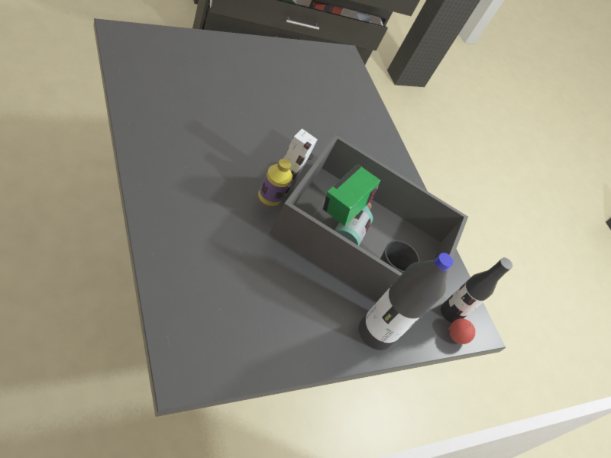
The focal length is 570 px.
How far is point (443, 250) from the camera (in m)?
1.460
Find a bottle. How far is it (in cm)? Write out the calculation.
Pixel: (474, 291)
Edges: (468, 279), (486, 299)
Span in pixels = √((486 - 468)² + (299 - 279)²) = 27 px
Real span ≈ 5.9 cm
Distance = focal length × real span / span in pixels = 570 × 5.9 / 27 = 124.6 cm
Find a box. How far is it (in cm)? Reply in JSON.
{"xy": [299, 154], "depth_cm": 135.7}
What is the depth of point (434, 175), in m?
2.867
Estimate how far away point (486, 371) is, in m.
2.266
